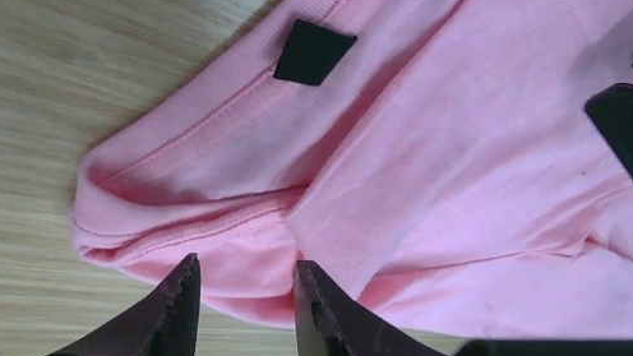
- distance from fingertips to the pink fabric near (446, 176): 79 millimeters
